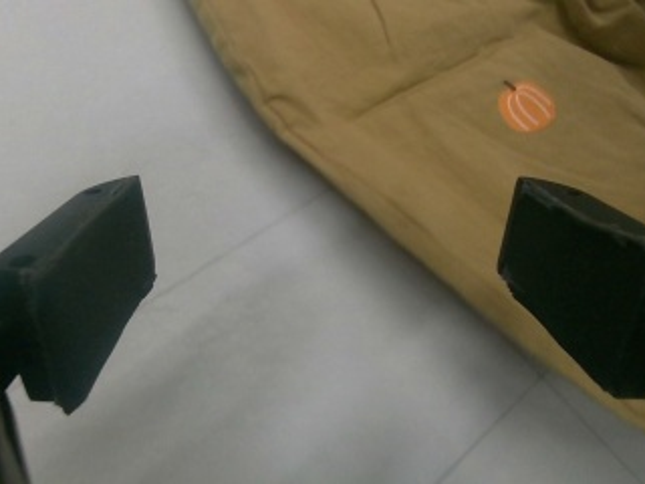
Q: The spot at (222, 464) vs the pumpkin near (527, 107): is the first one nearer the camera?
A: Yep.
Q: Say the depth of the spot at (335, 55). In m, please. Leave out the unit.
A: 0.183
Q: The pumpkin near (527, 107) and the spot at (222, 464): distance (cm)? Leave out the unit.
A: 17.6
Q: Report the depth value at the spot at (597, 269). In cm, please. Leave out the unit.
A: 7.2
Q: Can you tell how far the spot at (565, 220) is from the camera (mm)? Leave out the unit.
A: 77
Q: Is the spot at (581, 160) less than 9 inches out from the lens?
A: Yep.
